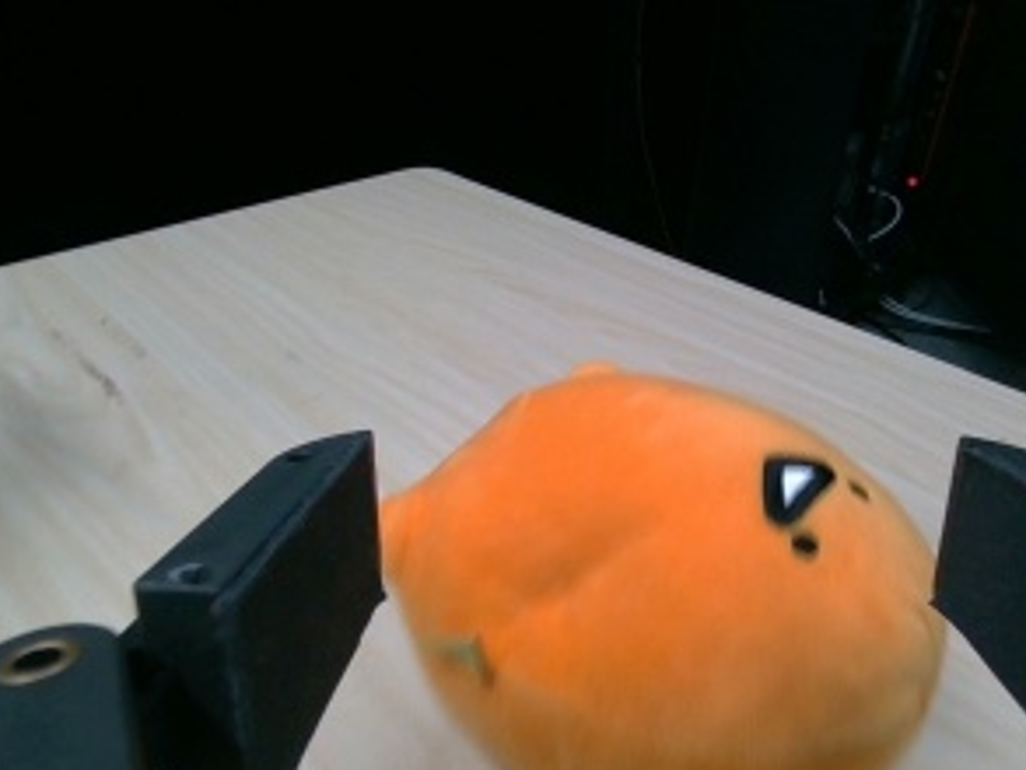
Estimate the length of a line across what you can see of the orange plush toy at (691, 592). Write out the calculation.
Physical span ≈ 11.0 cm
Edge pixels: (490, 754), (854, 463)
Span in pixels = √((854 - 490)² + (754 - 463)²) = 466 px
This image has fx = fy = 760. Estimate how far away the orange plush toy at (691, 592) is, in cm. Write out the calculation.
Distance = focal length × physical span / span in pixels = 760 × 11.0 / 466 = 17.9 cm
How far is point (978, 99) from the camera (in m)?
1.61
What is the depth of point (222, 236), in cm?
53.6
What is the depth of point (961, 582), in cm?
9.6
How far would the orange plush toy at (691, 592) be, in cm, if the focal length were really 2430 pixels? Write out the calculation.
Distance = focal length × physical span / span in pixels = 2430 × 11.0 / 466 = 57.4 cm
